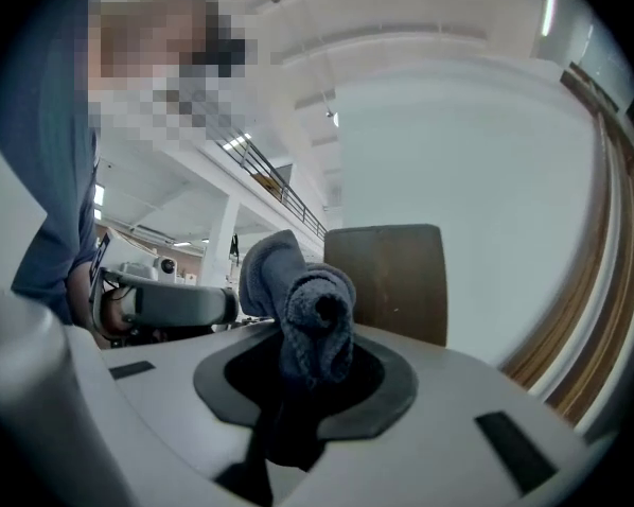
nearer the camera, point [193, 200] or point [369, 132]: point [369, 132]
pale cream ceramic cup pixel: pale cream ceramic cup not found
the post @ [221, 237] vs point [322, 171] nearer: the post @ [221, 237]
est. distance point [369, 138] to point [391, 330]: 48.1 cm
